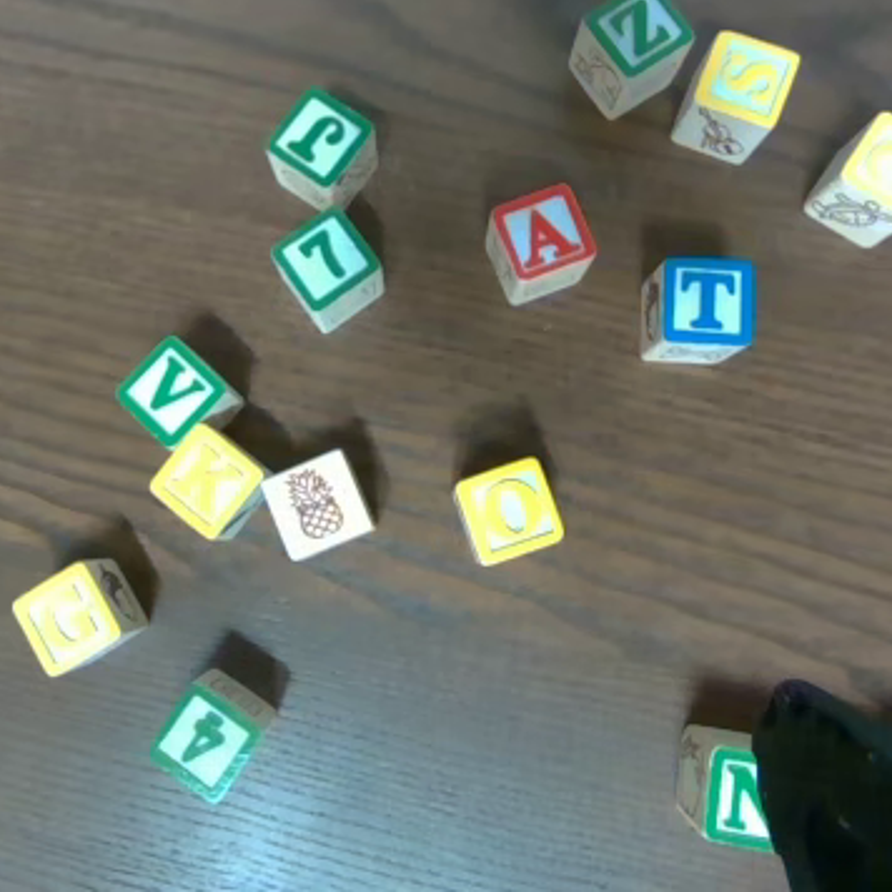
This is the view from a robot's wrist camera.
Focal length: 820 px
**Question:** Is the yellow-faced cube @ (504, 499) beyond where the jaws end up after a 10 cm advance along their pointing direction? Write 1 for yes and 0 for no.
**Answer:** 1

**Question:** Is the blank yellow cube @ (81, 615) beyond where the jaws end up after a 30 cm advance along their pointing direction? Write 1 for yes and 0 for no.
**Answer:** 0

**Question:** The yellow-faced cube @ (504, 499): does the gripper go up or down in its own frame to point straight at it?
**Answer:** Down.

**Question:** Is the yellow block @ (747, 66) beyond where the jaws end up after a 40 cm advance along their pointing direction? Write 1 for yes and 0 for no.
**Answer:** 0

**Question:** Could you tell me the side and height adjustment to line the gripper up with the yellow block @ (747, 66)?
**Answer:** 13.9 cm right and 6.6 cm up.

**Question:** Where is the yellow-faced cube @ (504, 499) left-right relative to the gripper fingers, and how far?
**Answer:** 5.0 cm right.

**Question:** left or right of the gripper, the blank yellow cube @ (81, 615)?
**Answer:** Left.

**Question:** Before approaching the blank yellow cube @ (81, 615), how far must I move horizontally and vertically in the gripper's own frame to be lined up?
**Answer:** 9.5 cm left and 10.5 cm down.

